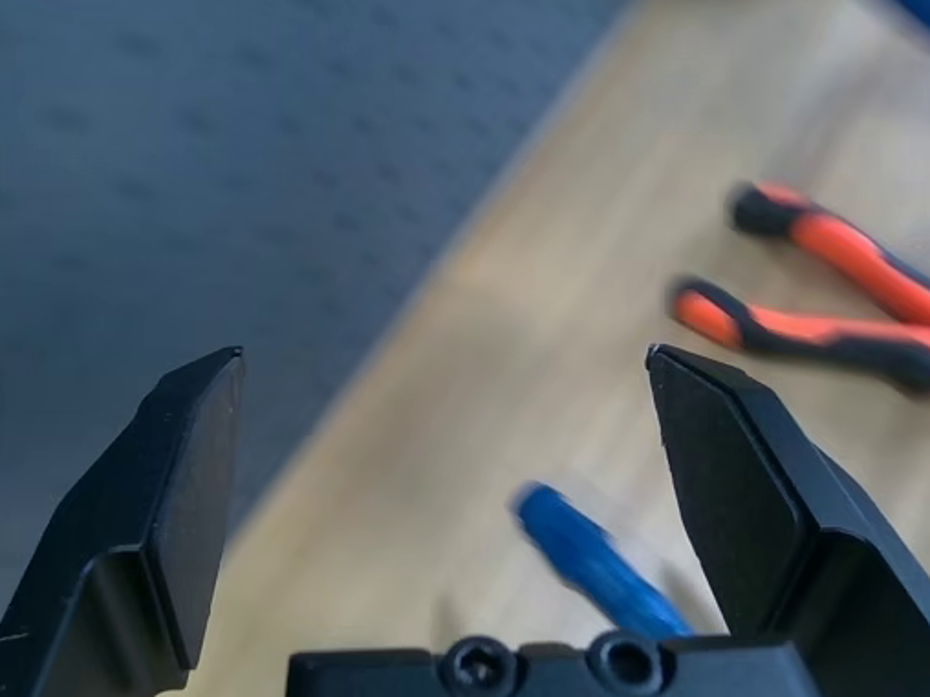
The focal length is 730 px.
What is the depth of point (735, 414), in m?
0.100
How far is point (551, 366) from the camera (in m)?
0.283
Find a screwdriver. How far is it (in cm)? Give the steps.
Location: (586, 557)
Edges: (576, 590), (618, 551)
Apparent size = √((618 − 576)² + (590 − 551)²) = 57 px
True size ≈ 1.9 cm
Distance = focal length × true size ÷ apparent size = 730 × 1.9 ÷ 57 = 24.3 cm
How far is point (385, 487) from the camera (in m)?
0.276
